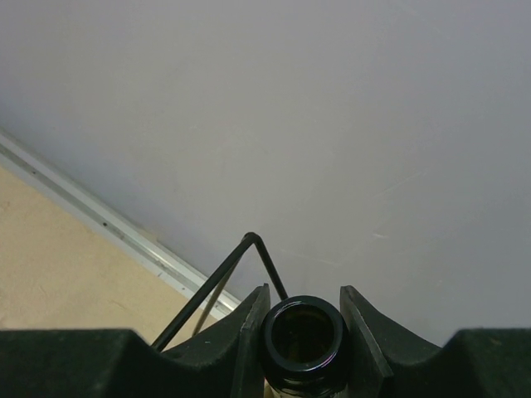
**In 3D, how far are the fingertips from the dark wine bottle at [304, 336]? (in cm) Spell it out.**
Three centimetres.

